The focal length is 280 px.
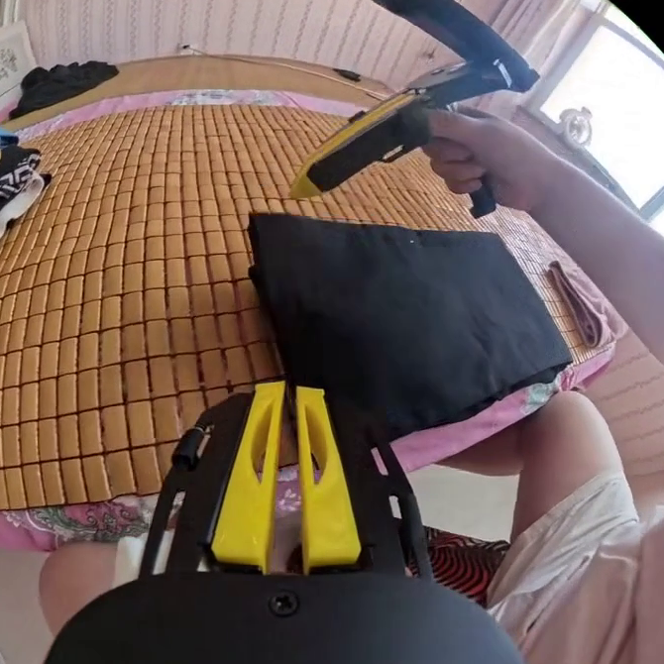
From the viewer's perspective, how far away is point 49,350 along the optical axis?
0.621 ft

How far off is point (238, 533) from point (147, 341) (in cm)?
24.1

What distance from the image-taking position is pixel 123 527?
0.160 metres

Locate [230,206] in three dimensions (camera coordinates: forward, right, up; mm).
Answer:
(367, -138, 184)

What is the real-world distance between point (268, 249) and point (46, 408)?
278 millimetres

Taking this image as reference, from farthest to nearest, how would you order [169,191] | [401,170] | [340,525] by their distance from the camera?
[401,170] → [169,191] → [340,525]

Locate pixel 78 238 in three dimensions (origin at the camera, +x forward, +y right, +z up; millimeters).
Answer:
(265, -324, 144)

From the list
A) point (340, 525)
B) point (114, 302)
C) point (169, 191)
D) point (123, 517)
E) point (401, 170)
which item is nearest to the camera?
point (340, 525)

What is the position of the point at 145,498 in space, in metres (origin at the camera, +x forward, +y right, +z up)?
(0.170, -0.156, -0.135)

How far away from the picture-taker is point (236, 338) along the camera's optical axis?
0.269 metres

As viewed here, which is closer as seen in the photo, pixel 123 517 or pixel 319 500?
pixel 319 500

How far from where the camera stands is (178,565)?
4.2cm

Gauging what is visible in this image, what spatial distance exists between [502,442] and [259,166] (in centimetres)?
70.2

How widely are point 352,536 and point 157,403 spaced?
221 mm

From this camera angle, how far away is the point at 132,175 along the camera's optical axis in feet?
1.128

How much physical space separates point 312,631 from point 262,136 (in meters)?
0.697

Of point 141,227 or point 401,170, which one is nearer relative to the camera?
point 141,227

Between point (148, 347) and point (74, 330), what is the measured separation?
0.092 metres

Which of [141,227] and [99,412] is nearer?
[99,412]

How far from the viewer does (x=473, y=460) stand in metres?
0.548

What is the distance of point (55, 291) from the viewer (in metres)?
0.218

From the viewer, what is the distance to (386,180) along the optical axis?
1.852ft

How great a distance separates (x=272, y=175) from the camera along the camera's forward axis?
0.442 metres
